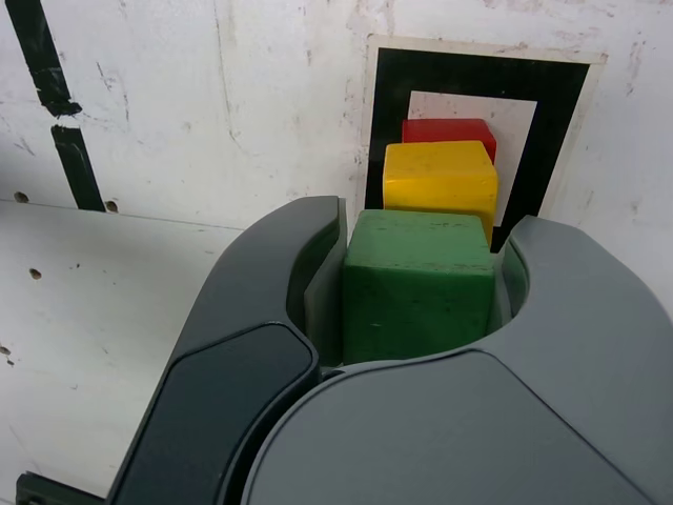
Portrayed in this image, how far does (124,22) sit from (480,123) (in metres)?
0.180

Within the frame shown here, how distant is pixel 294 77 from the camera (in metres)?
0.202

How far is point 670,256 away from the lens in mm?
221

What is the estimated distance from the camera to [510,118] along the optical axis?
0.644 feet

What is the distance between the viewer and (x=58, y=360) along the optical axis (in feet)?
1.170

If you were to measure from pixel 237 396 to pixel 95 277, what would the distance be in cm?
28.2

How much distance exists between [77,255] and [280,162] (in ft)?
0.563

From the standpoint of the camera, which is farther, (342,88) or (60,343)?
(60,343)

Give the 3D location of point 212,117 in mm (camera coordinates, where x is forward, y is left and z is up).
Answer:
(219, 64, 73)

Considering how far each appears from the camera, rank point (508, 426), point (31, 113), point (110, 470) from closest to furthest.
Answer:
point (508, 426)
point (31, 113)
point (110, 470)

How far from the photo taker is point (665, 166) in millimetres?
197

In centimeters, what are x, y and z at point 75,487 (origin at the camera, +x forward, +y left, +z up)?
(47.7, 30.3, -27.5)

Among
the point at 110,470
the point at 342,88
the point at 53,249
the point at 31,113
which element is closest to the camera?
the point at 342,88

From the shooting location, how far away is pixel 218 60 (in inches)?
7.99

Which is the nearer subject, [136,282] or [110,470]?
[136,282]

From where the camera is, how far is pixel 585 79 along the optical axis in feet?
0.599

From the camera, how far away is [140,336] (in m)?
0.324

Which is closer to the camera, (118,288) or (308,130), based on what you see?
(308,130)

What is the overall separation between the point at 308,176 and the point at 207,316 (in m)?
0.160

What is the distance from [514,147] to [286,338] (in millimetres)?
177

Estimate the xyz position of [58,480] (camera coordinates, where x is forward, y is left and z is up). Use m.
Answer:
(0.474, 0.320, -0.265)

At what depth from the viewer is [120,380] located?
0.358 m

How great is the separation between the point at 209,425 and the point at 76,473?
1.754 feet
